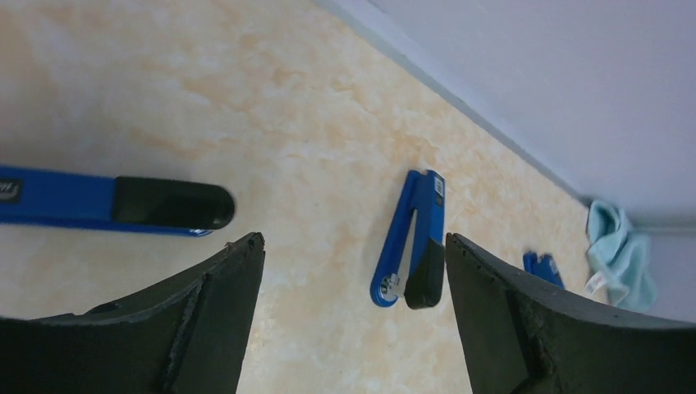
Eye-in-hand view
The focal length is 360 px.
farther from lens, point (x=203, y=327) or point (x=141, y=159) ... point (x=141, y=159)
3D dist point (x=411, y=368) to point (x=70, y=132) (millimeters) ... 373
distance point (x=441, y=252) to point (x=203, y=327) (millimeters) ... 279
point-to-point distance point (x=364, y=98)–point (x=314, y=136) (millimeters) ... 78
